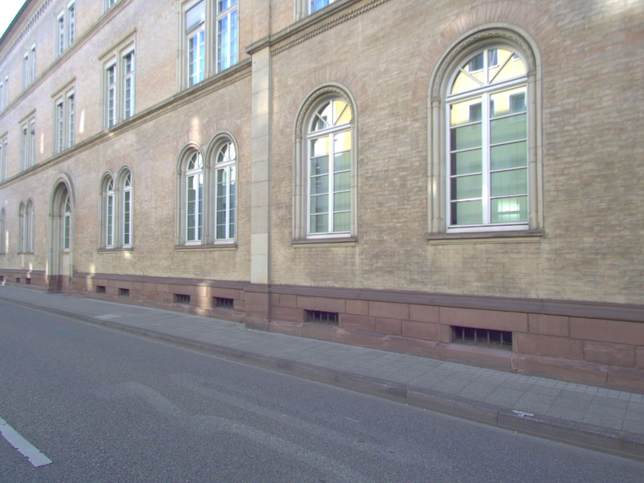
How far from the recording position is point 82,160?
16359mm

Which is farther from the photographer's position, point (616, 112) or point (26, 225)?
point (26, 225)

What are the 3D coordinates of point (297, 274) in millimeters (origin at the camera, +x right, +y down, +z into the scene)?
(-483, 627, 8300)

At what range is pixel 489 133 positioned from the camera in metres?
6.32

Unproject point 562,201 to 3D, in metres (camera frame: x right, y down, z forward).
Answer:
(2.94, -0.47, 5.49)

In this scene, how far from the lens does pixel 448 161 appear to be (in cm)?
667

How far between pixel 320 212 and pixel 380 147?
219cm

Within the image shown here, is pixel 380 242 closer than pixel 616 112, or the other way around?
pixel 616 112

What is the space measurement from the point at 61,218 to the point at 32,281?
12.5ft

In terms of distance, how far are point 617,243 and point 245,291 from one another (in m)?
6.49

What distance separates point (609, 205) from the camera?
205 inches

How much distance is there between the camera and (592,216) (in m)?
5.32

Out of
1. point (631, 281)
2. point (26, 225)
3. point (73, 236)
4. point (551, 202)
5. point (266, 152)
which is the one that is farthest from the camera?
point (26, 225)

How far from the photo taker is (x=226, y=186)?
35.1 feet

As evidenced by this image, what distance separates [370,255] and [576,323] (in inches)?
119

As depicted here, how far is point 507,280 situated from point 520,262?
292 mm

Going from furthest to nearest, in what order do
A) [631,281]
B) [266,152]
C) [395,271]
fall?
[266,152] > [395,271] > [631,281]

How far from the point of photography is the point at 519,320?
18.6 ft

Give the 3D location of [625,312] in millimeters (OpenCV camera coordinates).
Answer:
(3377, 778, 5028)

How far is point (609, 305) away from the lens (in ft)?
17.0

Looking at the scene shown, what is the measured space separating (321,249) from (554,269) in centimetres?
377

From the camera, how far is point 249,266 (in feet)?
31.8

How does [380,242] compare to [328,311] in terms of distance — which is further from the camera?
[328,311]
